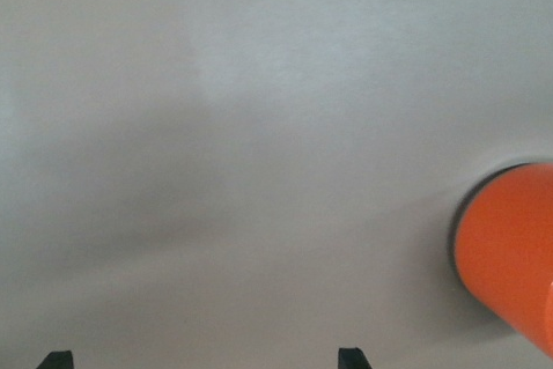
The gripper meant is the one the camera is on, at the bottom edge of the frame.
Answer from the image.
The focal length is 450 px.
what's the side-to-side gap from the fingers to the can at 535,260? Just about 27.8cm to the right.
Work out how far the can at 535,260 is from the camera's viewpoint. Depth: 39.4cm.
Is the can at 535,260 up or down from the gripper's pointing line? You'd move down.
